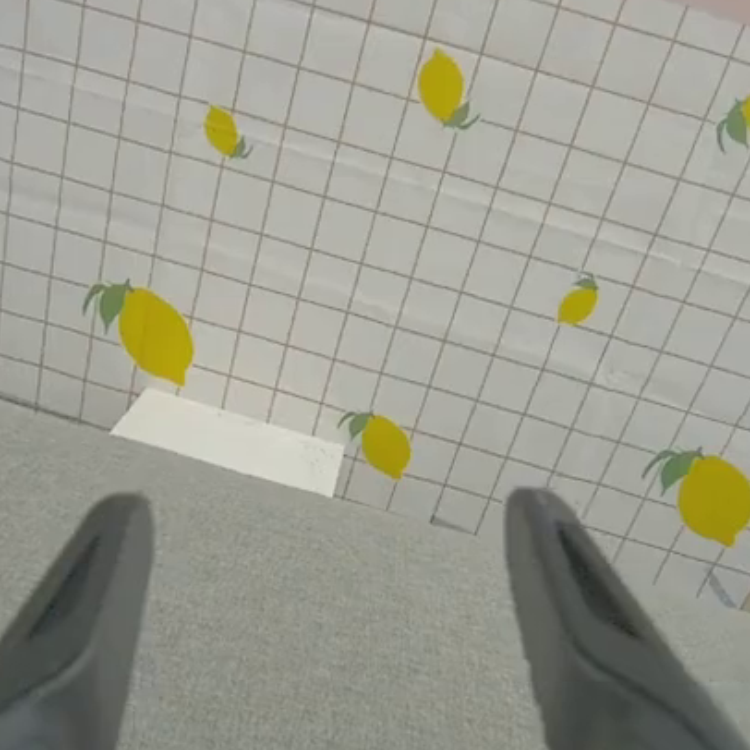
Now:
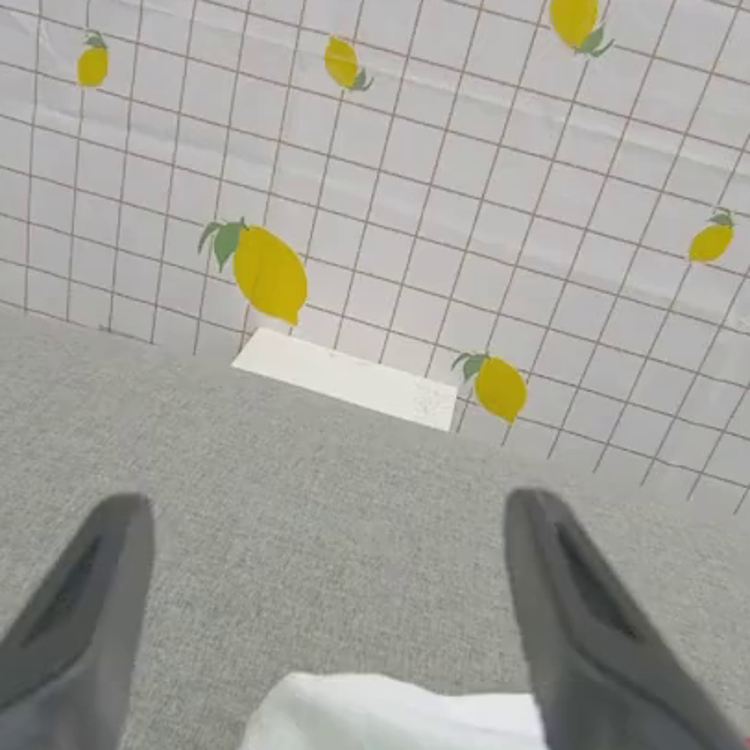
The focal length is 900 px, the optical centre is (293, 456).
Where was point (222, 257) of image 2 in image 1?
[107, 319]
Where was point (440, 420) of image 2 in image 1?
[326, 478]
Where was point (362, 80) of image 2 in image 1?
[242, 148]
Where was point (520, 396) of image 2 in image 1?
[404, 453]
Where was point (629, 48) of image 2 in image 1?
[493, 122]
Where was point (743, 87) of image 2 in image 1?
[600, 160]
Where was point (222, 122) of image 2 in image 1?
[105, 186]
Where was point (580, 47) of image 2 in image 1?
[448, 120]
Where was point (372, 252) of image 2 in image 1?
[256, 313]
